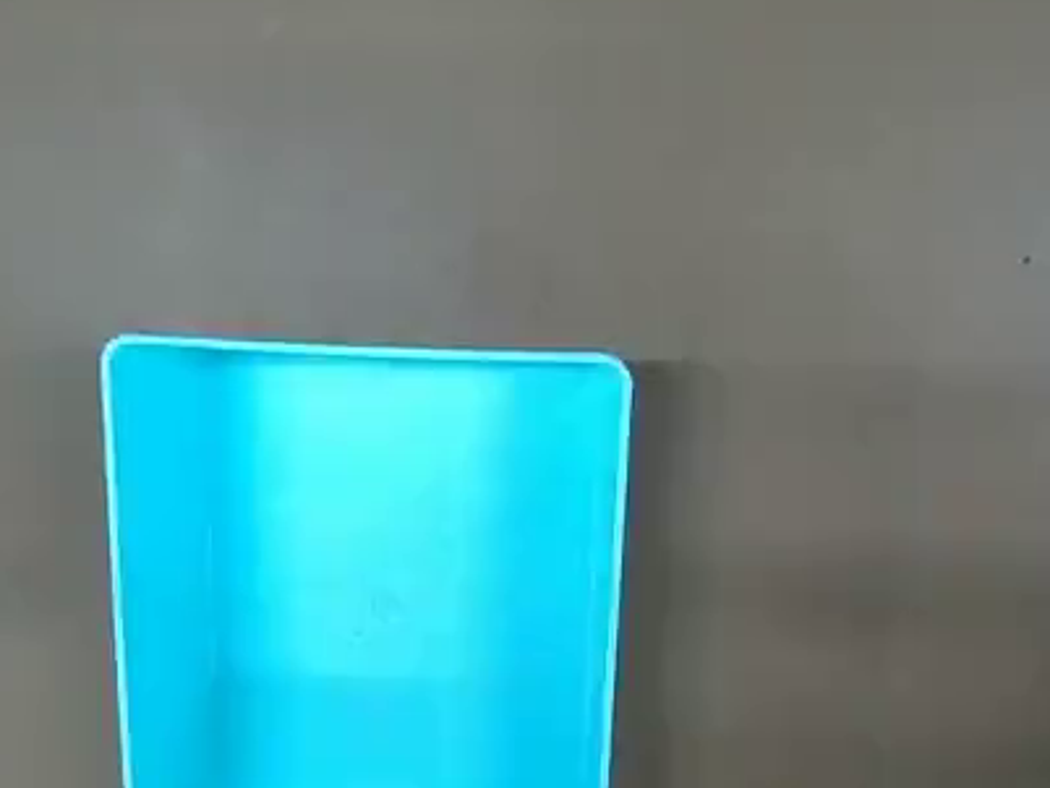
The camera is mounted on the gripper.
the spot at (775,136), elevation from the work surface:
0 inches.
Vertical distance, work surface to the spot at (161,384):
2 inches.
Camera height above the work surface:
22 inches.
